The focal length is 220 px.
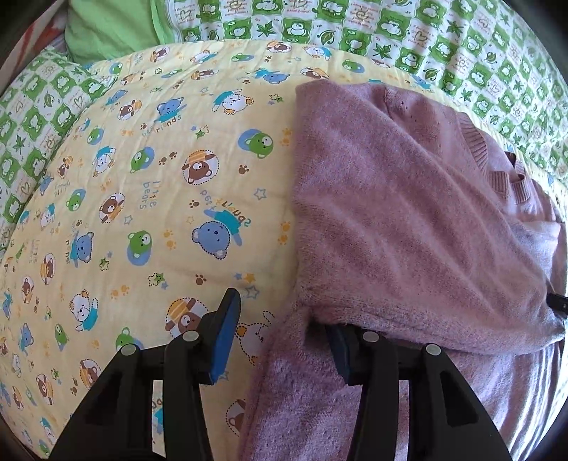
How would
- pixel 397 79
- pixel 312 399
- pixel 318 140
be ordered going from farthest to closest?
pixel 397 79 → pixel 318 140 → pixel 312 399

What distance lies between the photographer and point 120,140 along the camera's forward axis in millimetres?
181

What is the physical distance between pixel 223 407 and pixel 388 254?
13.6 cm

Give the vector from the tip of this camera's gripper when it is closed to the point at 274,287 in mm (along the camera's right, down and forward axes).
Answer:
(-3, -3, 4)

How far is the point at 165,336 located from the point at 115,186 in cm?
14.3

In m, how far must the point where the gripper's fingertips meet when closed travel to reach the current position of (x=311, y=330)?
0.037

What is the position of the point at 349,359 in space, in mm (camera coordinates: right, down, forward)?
(24, 42, 65)

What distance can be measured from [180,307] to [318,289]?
9.3cm

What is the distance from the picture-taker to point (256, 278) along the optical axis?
0.136 metres

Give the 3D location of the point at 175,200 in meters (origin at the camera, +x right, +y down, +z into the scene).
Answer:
(-0.081, -0.029, 0.155)

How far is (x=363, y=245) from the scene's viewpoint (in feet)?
0.347

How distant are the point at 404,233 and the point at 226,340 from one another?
0.109 meters

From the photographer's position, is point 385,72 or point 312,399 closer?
point 312,399

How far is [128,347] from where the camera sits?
6.1 cm

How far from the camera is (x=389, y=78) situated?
19.3 cm

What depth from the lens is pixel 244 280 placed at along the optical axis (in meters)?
0.136

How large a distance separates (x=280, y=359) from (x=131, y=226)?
146 mm

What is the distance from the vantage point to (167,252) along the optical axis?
14.1 centimetres

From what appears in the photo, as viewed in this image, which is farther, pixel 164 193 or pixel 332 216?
pixel 164 193

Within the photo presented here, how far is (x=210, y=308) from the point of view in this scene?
130 millimetres

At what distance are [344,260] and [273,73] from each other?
0.714 feet

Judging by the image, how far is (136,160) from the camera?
0.557 feet

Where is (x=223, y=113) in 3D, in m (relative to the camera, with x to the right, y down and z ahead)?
(-0.055, -0.121, 0.184)

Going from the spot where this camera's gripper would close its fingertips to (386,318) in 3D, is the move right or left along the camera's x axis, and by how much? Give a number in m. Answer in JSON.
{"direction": "right", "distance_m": 0.047}

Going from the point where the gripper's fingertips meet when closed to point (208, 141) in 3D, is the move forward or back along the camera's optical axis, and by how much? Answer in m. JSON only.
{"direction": "forward", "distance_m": 0.044}

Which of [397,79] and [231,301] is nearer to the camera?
[231,301]

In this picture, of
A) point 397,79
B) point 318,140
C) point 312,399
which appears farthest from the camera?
point 397,79
